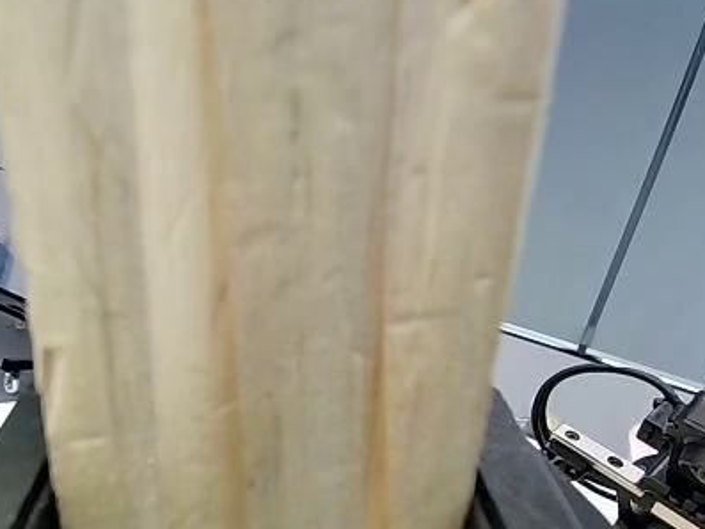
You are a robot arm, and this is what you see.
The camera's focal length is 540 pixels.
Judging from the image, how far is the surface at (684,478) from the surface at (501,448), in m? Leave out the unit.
0.21
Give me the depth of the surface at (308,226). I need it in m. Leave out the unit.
0.05
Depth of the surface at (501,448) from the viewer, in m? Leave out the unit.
0.06
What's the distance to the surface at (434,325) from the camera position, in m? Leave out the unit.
0.05
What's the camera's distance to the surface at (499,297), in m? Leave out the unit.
0.06
